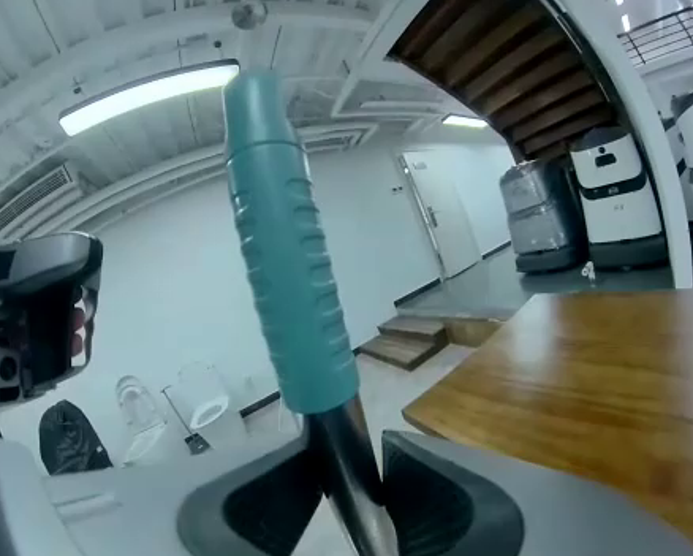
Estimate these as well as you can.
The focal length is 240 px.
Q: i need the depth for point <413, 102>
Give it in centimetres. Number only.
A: 250.7
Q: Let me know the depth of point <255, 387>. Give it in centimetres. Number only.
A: 229.4
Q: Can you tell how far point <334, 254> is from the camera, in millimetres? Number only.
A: 2799
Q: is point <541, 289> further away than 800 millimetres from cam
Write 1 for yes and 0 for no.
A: 1
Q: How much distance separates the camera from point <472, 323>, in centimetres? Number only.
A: 173.8
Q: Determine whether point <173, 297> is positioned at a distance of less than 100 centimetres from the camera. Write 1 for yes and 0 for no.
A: 0
